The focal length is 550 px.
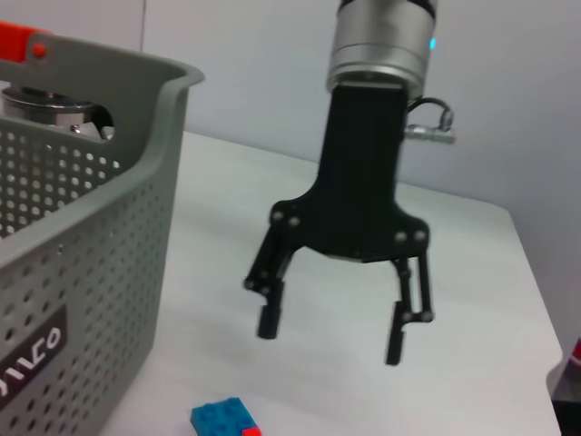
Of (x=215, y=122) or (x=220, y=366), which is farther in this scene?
(x=215, y=122)

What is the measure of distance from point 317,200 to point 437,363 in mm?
200

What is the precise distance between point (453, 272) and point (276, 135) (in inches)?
15.49

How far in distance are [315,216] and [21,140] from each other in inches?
8.62

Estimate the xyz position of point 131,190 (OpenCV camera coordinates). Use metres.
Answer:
(-0.067, -0.014, 0.244)

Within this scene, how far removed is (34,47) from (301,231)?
214 mm

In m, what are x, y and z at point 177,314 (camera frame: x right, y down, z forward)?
(-0.083, 0.072, 0.428)

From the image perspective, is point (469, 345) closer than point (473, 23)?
Yes

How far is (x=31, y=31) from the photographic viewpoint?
362 millimetres

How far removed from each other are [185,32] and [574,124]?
579 millimetres

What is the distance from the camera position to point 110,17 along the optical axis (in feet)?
2.829

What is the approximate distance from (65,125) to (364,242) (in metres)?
0.331

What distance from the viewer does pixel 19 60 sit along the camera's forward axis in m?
0.367

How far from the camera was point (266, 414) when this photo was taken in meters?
0.348

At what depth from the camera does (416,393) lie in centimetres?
39.5

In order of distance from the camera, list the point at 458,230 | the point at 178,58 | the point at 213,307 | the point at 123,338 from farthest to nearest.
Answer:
the point at 178,58, the point at 458,230, the point at 213,307, the point at 123,338

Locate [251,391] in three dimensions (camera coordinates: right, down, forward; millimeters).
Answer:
(-22, 112, 364)

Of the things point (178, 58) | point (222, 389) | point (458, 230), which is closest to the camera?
point (222, 389)

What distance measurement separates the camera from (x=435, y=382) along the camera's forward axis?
41.0cm

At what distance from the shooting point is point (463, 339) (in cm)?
47.4

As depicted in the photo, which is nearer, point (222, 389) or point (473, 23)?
point (222, 389)

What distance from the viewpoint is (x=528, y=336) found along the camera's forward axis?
497 millimetres

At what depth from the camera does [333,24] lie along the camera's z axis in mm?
796
